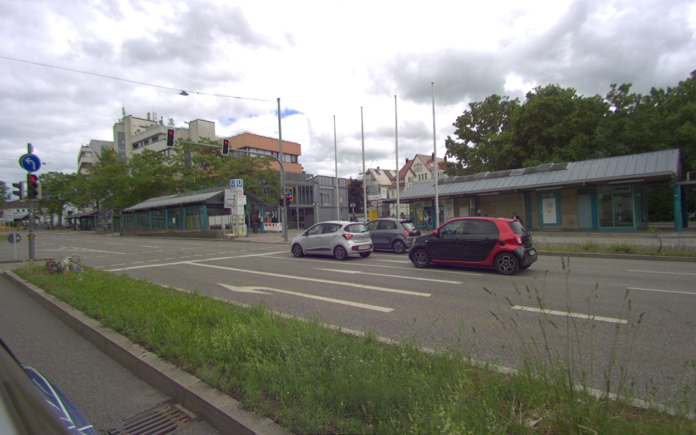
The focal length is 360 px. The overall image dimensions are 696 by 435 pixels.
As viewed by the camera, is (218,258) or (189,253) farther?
(189,253)

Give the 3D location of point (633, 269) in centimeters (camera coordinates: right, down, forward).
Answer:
(796, 142, 991)

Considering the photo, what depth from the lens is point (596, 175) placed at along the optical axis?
2368cm

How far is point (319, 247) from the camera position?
1428cm

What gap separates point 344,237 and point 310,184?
44638 mm

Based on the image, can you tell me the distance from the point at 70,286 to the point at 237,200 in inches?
926

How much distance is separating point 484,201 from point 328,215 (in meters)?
34.3

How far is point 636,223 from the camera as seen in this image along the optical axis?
2587 centimetres

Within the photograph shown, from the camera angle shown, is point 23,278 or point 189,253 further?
point 189,253

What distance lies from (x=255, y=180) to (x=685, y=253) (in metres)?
39.3

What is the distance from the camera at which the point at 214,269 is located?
11.6 meters

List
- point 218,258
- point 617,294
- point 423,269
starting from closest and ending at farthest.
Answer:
1. point 617,294
2. point 423,269
3. point 218,258

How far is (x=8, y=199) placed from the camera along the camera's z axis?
4327 centimetres

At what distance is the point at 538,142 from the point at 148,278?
48734 millimetres

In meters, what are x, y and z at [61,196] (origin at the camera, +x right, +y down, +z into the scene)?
(-61.97, -4.21, 79.84)

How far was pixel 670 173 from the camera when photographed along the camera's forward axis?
19.1m

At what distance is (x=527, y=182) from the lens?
27.0 metres

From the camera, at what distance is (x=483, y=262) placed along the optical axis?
32.1 ft

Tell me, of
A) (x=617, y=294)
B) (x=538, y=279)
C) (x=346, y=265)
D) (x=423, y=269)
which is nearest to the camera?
(x=617, y=294)

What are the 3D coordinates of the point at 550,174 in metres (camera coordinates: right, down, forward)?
(15.19, -2.95, 26.42)

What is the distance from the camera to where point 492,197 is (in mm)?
28136

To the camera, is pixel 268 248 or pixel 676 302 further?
pixel 268 248

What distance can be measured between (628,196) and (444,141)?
4134cm
